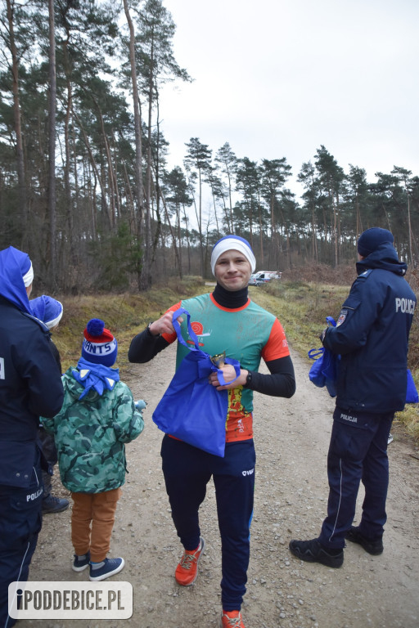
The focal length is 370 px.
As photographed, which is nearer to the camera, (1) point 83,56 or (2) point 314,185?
(1) point 83,56

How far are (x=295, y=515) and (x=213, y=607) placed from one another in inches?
46.7

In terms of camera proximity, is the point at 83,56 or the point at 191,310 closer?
the point at 191,310

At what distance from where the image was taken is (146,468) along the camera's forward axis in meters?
3.91

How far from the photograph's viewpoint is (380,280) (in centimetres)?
253

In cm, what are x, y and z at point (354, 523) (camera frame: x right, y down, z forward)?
(124, 179, 313)

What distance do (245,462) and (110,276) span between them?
14.2 m

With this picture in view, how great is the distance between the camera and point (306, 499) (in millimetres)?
3461

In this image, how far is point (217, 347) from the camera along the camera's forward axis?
206 centimetres

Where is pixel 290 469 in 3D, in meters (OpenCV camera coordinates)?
(0.87, 1.69, 3.98)

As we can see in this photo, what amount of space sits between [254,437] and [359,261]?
2823 mm

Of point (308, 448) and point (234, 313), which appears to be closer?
point (234, 313)

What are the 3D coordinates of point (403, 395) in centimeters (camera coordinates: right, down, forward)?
(134, 56, 254)

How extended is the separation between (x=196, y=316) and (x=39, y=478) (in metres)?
1.22

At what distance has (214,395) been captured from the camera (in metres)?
2.01

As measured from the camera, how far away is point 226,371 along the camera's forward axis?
1.92 metres

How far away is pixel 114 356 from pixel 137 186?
1585 cm

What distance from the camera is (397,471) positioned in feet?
12.9

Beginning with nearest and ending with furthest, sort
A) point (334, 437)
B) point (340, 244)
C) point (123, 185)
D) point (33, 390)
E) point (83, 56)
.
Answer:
point (33, 390) → point (334, 437) → point (83, 56) → point (123, 185) → point (340, 244)

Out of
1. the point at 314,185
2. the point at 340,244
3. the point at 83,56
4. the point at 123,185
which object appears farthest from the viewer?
the point at 340,244

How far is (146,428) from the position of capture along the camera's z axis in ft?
16.0

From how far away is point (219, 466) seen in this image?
2025mm

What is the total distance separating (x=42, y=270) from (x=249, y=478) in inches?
476
